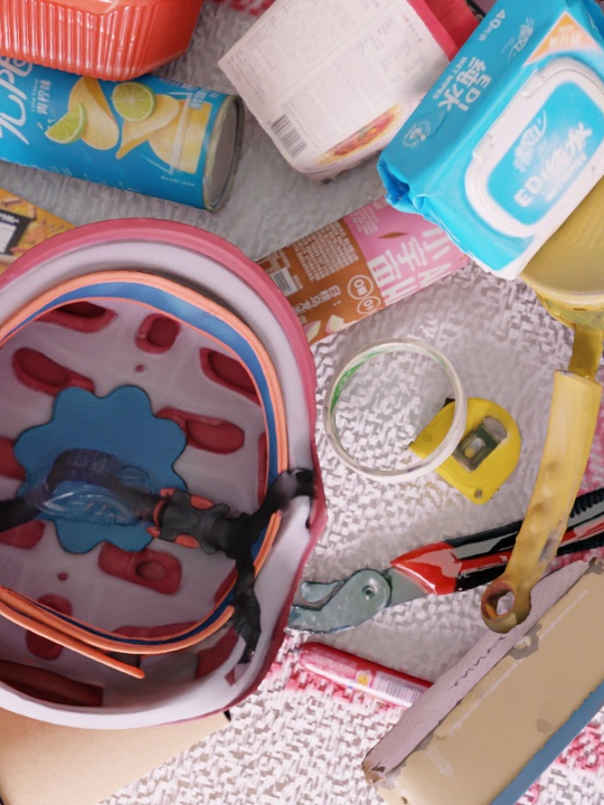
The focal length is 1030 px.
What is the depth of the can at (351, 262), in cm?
59.4
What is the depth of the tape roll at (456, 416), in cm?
59.9
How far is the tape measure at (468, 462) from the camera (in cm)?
60.5
